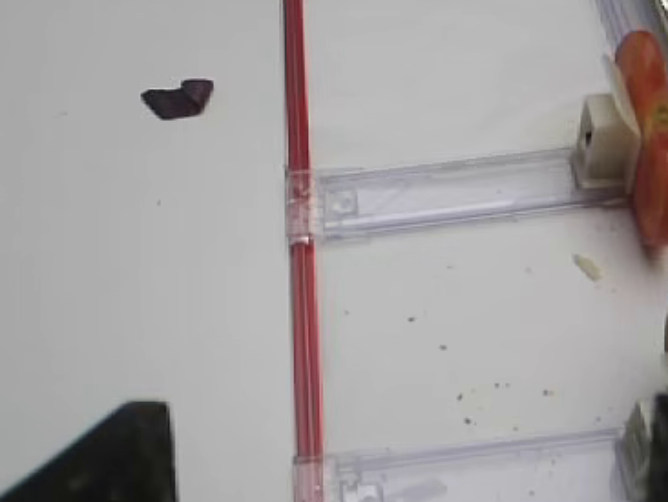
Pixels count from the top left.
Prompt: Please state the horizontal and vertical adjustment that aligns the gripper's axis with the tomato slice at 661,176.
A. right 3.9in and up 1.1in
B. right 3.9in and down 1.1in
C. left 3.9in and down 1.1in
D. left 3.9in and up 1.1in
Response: B

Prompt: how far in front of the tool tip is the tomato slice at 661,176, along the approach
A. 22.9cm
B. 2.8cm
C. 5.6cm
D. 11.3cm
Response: A

